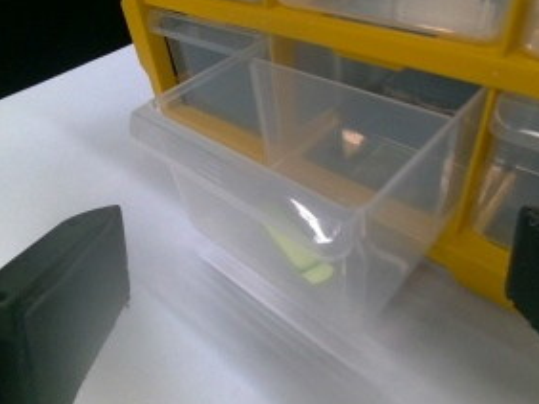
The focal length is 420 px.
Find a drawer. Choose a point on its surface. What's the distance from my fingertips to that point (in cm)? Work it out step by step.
Where the fingertips would meet: at (311, 226), depth ≈ 11.2 cm
Drawer: at (327, 215), depth ≈ 12.6 cm
Forward = object depth − fingertip depth = 12.6 − 11.2 = 1.4 cm
Right of the fingertips ≈ 0.6 cm
Down from the fingertips ≈ -0.2 cm
Distance = √(forward² + right² + down²) = √(1.4² + 0.6² + (-0.2)²) = 1.5 cm
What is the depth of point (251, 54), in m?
0.221
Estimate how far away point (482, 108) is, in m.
0.168
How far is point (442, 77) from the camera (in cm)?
17.6
